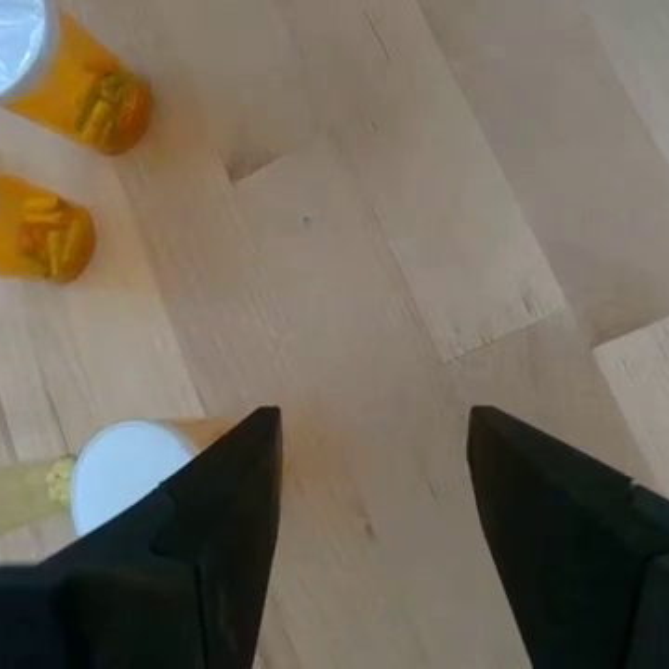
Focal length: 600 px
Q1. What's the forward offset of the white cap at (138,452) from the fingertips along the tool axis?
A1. 5.2 cm.

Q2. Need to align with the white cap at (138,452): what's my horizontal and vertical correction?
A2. 6.4 cm left; 3.5 cm down.

